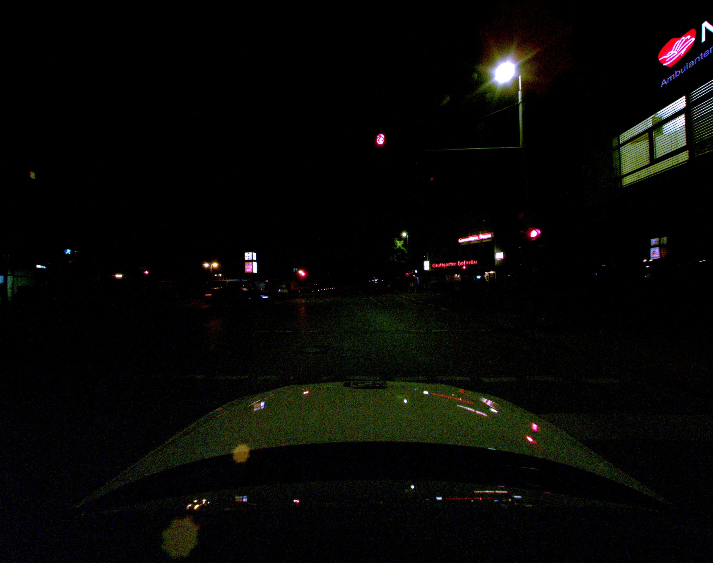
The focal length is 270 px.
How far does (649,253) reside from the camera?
13493 millimetres

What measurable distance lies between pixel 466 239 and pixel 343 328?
31386 millimetres

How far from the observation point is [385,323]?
978 centimetres

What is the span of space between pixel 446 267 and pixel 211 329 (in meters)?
33.9

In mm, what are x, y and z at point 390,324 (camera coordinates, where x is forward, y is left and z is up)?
(9425, -1033, -1547)

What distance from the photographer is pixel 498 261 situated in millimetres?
32977

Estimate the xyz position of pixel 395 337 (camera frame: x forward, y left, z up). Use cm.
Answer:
(718, -93, -154)

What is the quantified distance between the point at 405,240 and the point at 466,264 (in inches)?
466

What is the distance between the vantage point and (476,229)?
1373 inches

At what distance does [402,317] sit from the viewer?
38.1ft

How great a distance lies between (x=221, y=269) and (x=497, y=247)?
32824 mm

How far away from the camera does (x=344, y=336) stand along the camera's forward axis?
7653mm

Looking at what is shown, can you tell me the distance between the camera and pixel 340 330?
845 cm

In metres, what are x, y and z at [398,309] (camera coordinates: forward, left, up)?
(14.77, -2.06, -1.62)

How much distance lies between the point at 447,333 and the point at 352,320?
399cm

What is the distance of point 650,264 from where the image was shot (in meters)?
13.5

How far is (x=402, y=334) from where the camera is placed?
7.67 metres
